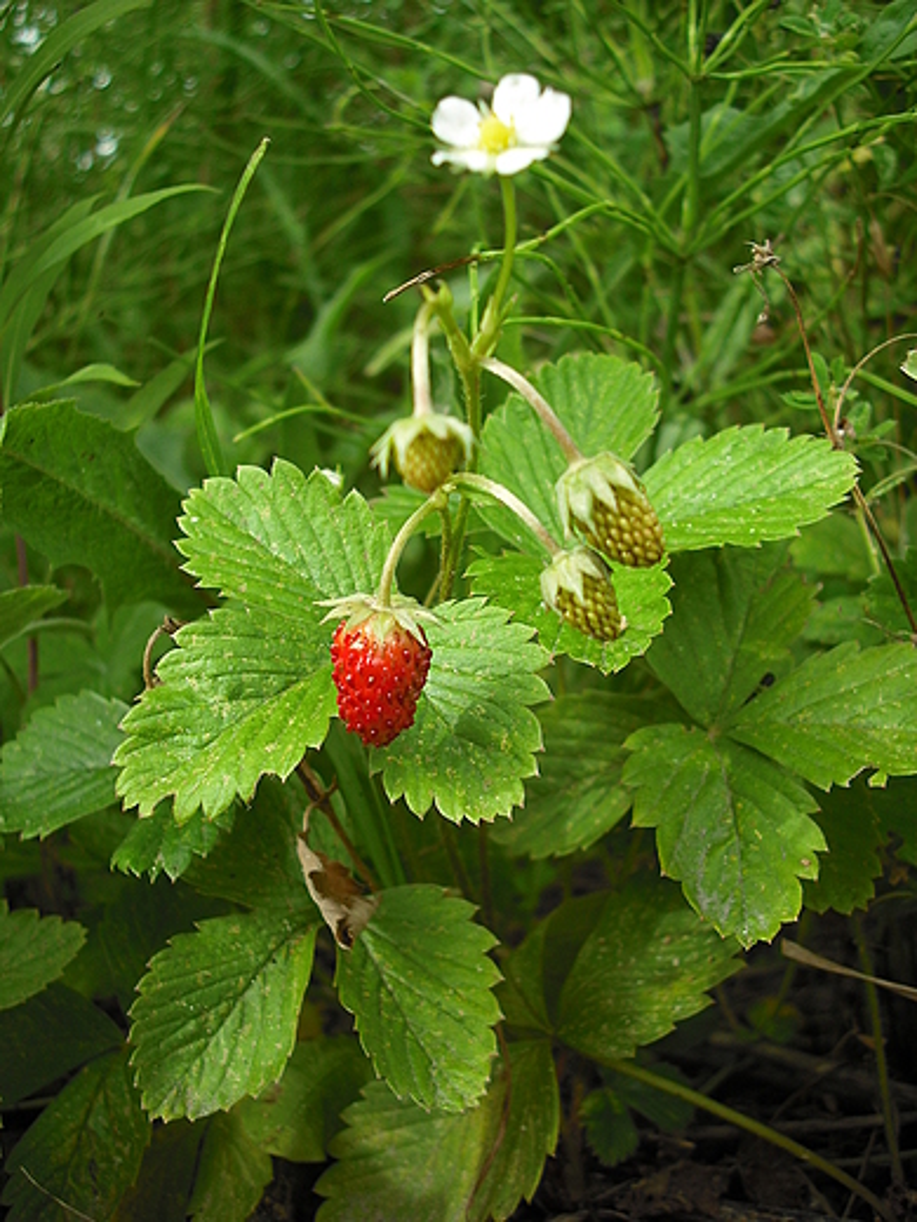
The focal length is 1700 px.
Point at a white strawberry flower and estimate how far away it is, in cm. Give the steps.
Pixel: (501, 128)
Opposite edges: (433, 153), (570, 106)
Apparent size = √((570 − 433)² + (153 − 106)²) = 145 px
Physical size ≈ 1.6 cm
Distance = focal length × physical size ÷ apparent size = 1700 × 1.6 ÷ 145 = 18.8 cm
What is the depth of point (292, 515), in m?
0.231
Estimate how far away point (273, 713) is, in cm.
21.5
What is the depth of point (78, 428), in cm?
26.1
